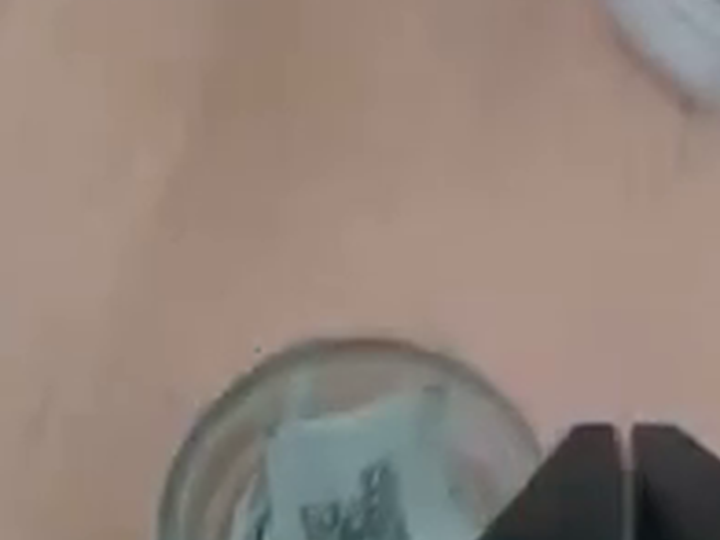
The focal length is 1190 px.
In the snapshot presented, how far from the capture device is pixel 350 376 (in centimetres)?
22.1

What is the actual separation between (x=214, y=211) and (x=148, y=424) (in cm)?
4.9

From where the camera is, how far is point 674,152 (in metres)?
0.285

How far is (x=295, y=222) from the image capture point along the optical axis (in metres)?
0.272

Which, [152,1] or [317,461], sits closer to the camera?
[317,461]

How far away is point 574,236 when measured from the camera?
27.7cm

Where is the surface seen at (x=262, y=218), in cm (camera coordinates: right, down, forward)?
(-2.1, -1.1, 27.2)

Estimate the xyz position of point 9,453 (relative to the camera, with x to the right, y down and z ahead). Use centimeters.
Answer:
(-7.1, 3.8, 25.3)

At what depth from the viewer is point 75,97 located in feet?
0.908

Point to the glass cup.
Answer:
(317, 530)

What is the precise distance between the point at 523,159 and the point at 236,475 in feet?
0.355

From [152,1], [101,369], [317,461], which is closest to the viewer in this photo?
[317,461]

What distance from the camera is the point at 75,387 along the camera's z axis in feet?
0.846

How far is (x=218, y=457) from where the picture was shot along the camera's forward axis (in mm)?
212

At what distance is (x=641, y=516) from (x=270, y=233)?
0.185 meters

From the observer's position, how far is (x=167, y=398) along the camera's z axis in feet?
0.848

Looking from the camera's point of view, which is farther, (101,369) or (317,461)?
(101,369)

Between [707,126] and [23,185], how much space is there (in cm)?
16.0
